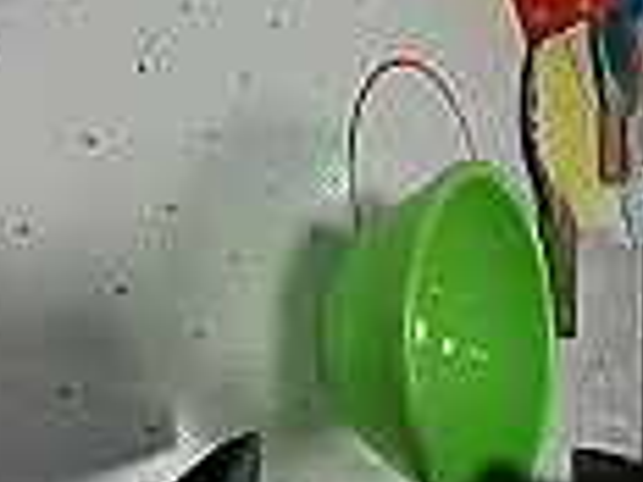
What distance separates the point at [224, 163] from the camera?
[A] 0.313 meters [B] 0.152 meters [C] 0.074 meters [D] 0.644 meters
[B] 0.152 meters

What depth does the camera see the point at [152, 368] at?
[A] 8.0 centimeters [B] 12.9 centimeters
[B] 12.9 centimeters

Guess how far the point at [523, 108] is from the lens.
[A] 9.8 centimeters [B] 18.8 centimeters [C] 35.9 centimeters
[C] 35.9 centimeters

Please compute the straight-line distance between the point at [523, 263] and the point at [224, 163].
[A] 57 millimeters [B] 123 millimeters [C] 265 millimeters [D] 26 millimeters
[B] 123 millimeters

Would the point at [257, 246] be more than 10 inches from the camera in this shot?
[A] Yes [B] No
[B] No

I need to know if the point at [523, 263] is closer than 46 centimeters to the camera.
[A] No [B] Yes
[B] Yes

